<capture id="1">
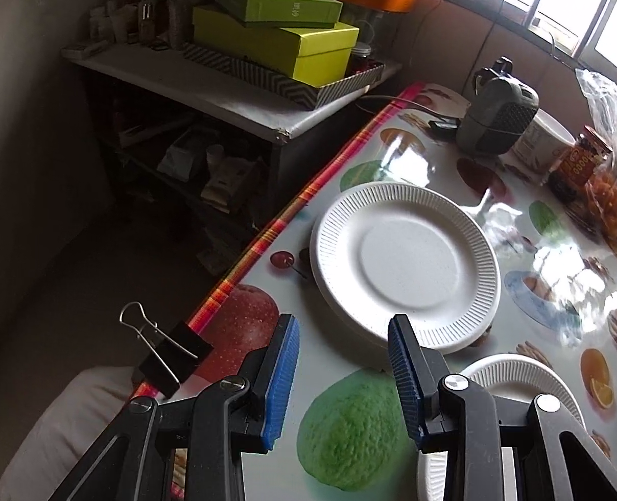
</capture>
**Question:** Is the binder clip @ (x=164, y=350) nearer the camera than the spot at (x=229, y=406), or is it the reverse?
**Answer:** the spot at (x=229, y=406)

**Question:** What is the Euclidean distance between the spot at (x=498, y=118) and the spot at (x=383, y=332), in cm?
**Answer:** 33.4 centimeters

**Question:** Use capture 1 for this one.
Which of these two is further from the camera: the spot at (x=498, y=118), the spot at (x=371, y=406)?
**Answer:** the spot at (x=498, y=118)

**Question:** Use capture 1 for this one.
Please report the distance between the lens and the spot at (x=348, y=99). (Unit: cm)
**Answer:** 47.3 centimeters

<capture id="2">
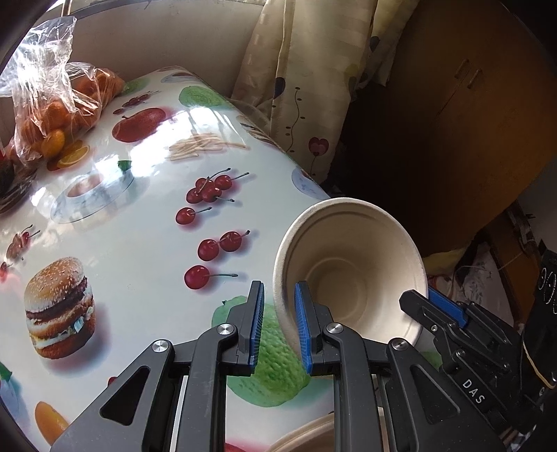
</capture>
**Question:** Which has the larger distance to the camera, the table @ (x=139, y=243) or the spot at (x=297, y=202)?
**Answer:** the spot at (x=297, y=202)

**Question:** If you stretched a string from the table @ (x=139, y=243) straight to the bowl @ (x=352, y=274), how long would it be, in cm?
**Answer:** 18.5 centimeters

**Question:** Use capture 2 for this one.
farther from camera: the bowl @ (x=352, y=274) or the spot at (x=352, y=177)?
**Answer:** the spot at (x=352, y=177)

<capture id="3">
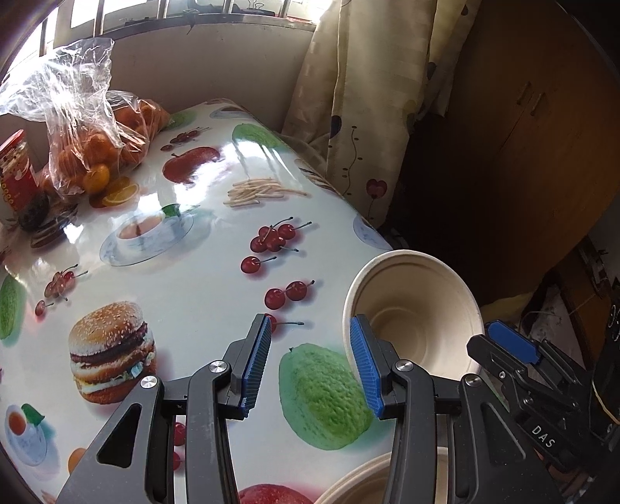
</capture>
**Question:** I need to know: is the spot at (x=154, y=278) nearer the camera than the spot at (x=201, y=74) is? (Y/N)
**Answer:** Y

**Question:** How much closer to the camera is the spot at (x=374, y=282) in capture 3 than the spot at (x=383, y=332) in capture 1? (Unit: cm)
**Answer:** 3.8 centimeters

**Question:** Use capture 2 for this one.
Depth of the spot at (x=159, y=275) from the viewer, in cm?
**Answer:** 14.5 centimeters

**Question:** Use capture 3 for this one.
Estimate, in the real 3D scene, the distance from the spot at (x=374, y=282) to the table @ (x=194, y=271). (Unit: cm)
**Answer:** 15.4 centimeters

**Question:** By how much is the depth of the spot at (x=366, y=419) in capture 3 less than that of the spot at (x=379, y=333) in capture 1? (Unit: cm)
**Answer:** 5.9 centimeters

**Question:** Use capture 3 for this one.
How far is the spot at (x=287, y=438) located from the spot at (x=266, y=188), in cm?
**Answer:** 25.1 centimeters

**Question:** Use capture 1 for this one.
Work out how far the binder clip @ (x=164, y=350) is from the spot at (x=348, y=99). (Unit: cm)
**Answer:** 45.3 centimeters

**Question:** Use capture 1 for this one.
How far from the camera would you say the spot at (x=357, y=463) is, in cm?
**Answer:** 16.9 centimeters

